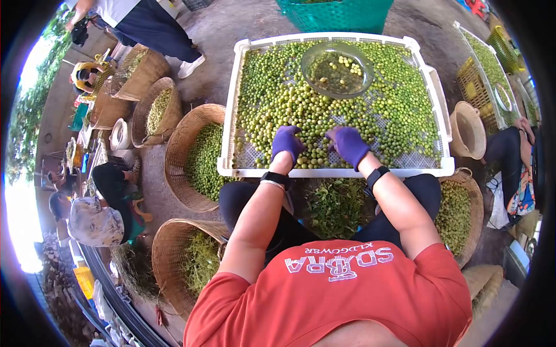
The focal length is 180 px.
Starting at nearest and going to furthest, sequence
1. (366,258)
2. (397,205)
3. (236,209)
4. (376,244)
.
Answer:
(366,258) → (376,244) → (397,205) → (236,209)

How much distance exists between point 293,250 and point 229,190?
0.231 meters

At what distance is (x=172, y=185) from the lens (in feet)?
2.844

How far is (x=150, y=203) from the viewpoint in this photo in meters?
1.112

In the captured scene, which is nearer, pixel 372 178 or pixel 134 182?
pixel 372 178

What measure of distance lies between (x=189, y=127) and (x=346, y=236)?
41.11 inches

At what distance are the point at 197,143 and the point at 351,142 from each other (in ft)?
2.819

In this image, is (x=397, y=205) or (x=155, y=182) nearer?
(x=397, y=205)

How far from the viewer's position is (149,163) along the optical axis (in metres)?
1.186

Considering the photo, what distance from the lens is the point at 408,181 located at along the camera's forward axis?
1.254 feet

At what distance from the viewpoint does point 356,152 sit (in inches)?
15.77

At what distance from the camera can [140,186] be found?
117.0 cm

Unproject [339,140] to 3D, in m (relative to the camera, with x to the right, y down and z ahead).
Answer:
(0.163, -0.076, 0.432)

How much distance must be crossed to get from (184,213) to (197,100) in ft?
2.567

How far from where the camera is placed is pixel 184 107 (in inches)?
44.44

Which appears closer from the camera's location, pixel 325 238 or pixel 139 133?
pixel 325 238

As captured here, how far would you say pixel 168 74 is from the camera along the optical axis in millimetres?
1147

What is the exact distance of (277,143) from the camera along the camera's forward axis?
0.456 metres

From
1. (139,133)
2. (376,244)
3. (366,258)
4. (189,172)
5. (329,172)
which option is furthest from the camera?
(139,133)

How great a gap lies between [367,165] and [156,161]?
4.535ft

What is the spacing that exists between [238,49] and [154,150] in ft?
3.352

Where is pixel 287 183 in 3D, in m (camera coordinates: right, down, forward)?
(0.055, 0.067, 0.858)

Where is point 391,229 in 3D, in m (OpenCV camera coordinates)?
(0.269, 0.140, 0.333)
